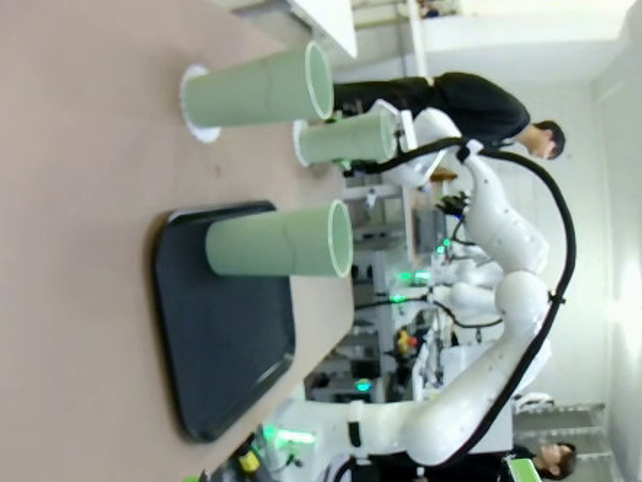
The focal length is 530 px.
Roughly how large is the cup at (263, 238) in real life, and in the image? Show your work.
Physical size: about 17.5 cm
Edge pixels: (206, 238), (352, 238)
Apparent size = 352 - 206 = 146 px
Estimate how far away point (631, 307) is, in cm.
444.7
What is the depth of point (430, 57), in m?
3.76
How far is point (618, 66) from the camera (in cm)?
387.2
